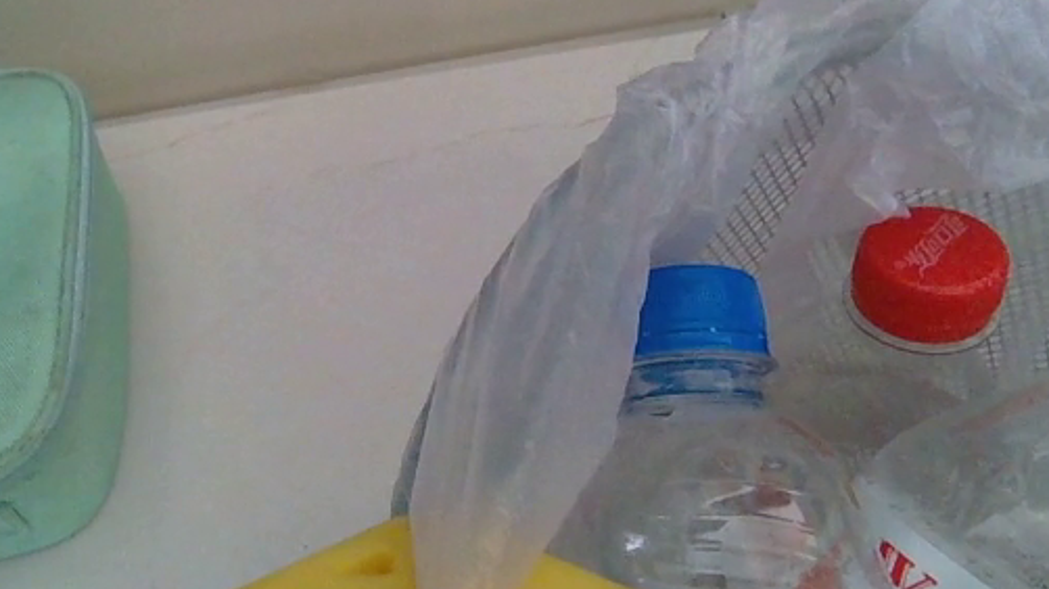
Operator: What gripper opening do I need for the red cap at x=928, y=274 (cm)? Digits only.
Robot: 3.1
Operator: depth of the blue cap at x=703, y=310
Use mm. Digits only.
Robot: 152
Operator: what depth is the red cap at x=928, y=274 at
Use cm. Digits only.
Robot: 16.6
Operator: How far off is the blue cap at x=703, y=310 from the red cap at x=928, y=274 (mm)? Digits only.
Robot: 53
